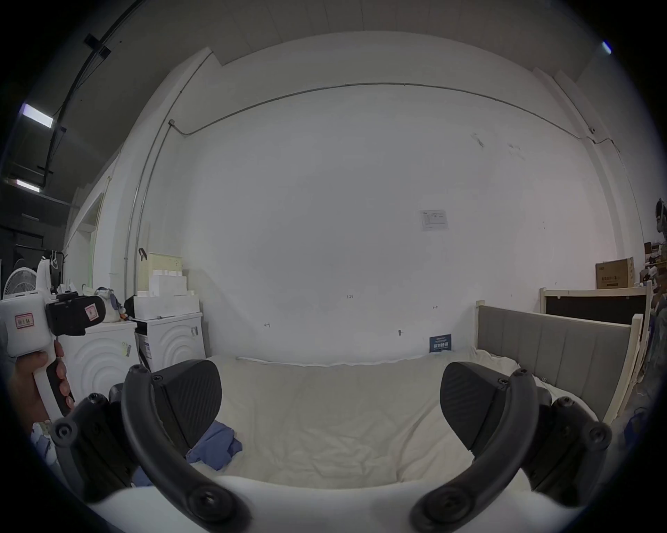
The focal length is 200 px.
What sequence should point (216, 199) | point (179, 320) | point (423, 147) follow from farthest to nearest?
1. point (216, 199)
2. point (423, 147)
3. point (179, 320)

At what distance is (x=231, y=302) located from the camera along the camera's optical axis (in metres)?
1.480

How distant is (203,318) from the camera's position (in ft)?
4.953

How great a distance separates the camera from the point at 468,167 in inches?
51.83

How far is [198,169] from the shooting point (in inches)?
67.57

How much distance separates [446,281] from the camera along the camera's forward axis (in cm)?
126.8

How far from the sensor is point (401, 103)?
1.464 meters

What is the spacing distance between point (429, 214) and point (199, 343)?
2.086 meters

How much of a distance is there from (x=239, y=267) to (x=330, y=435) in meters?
1.367

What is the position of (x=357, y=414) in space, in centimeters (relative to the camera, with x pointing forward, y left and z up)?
(62.8, -9.5, -58.2)

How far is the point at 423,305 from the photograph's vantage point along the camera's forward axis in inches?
50.24

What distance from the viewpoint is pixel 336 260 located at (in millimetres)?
1391

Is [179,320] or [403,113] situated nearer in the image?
[179,320]

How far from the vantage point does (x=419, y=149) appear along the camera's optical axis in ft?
4.564

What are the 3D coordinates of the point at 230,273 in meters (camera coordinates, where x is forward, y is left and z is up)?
(1.505, 0.864, -0.059)

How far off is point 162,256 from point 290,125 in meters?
1.685

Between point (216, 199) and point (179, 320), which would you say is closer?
point (179, 320)

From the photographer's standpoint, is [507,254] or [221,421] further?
[507,254]

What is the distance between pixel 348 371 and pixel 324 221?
1.038 metres

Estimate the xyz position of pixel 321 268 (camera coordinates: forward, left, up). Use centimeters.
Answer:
(140.2, 9.0, -1.0)

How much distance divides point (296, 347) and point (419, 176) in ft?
5.344

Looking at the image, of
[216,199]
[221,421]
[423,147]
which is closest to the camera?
[221,421]

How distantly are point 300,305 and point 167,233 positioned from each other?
1.801 metres
